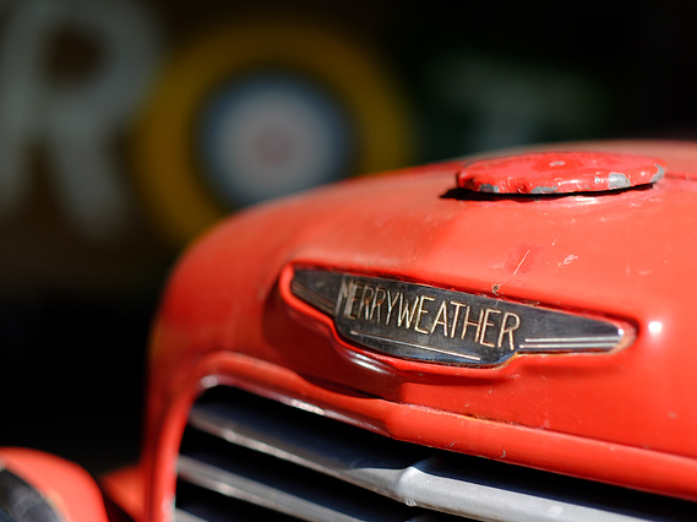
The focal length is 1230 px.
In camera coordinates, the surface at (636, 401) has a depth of 64 cm.
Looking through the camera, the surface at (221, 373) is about 76 cm away.
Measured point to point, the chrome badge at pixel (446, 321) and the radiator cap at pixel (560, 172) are 11 cm apart.
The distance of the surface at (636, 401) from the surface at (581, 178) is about 13 cm.
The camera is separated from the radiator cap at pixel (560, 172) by 70 cm.
